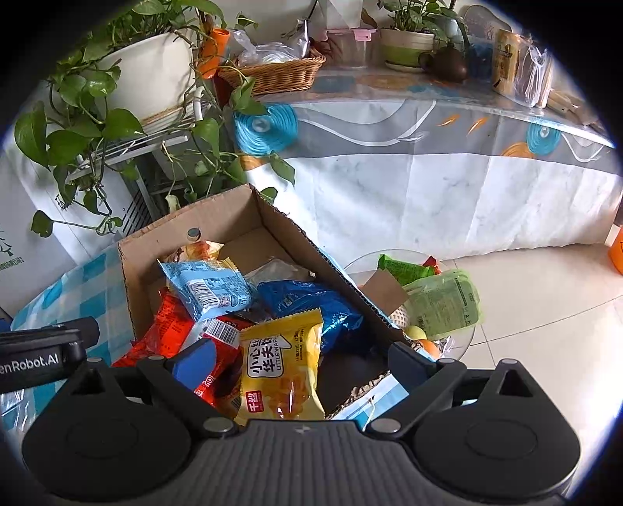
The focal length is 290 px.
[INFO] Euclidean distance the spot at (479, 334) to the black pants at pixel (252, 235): not in this picture
[INFO] open cardboard box pixel: (218, 217)
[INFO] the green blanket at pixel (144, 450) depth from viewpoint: not in this picture
[INFO] 3D distance between the spot at (533, 255) and the spot at (185, 219): 92.0 cm
[INFO] foreground pick, the red packet at pixel (168, 327) vs the spot at (270, 290): the red packet at pixel (168, 327)
[INFO] nearer the camera, the spot at (58, 261) or the spot at (479, 216): the spot at (58, 261)
[INFO] 3D distance between the spot at (426, 31) and the draped table at pixel (428, 175): 37.3 cm
